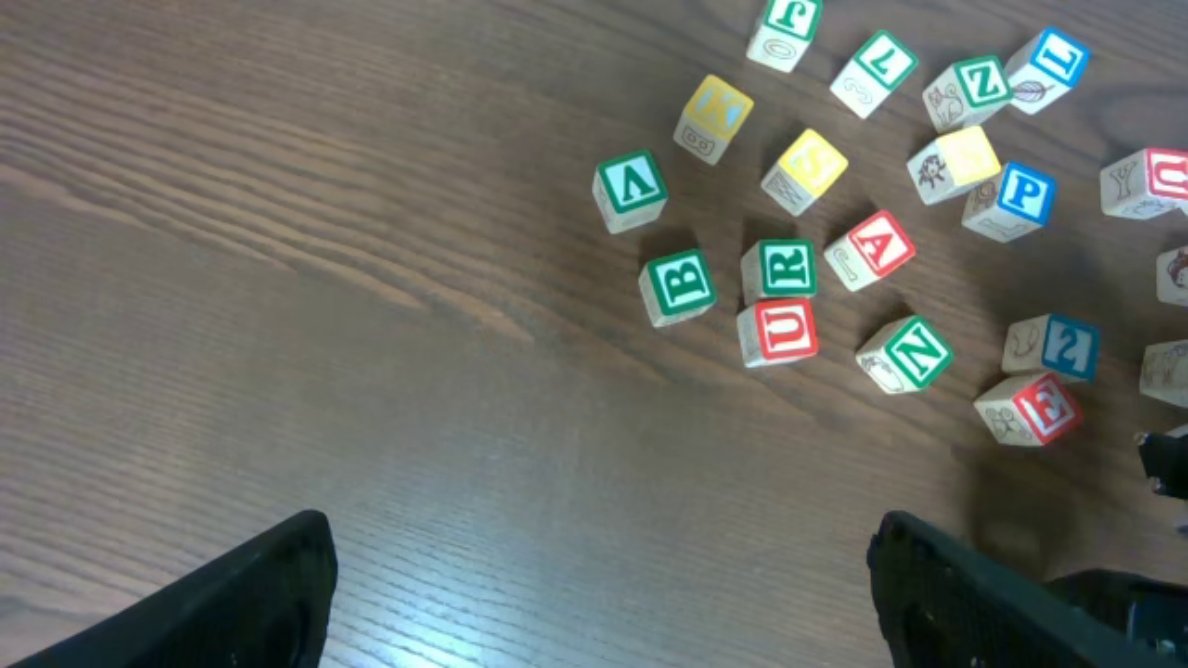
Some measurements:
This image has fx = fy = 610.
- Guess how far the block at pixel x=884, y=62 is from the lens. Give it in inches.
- 13.4 inches
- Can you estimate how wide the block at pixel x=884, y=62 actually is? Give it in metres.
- 0.028 metres
